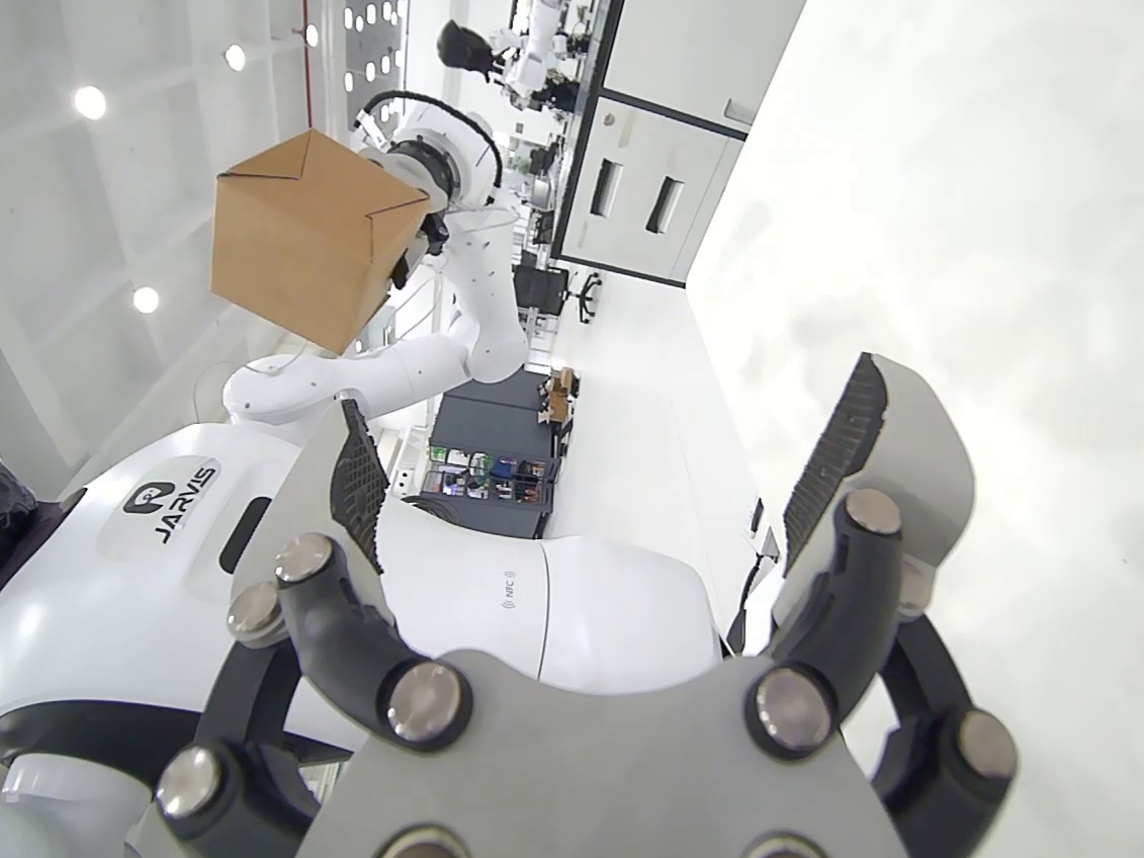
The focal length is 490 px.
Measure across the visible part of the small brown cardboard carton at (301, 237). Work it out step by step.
Physical size: about 11.0 cm
Edge pixels: (261, 316), (347, 148)
Apparent size = sqrt((347 - 261)^2 + (316 - 148)^2) = 189 px
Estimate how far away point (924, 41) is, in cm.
37.9
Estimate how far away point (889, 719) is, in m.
0.309
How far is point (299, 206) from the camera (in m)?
0.242
